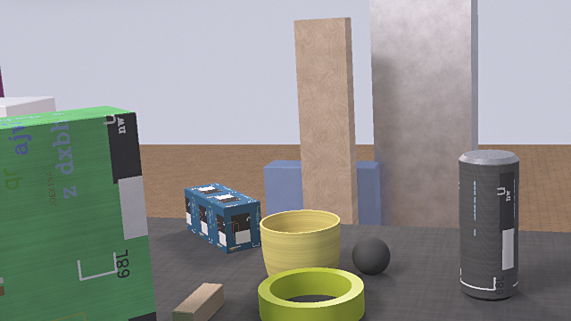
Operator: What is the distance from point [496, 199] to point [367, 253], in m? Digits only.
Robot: 0.148
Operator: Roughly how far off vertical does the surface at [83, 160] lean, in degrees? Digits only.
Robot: 0
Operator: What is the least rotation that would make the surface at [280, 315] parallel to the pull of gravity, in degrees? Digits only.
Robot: 0
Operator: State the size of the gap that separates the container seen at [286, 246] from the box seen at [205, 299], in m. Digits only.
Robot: 0.063
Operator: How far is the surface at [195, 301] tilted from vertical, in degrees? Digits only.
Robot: 89
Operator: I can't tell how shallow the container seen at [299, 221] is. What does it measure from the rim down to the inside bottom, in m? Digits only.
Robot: 0.056
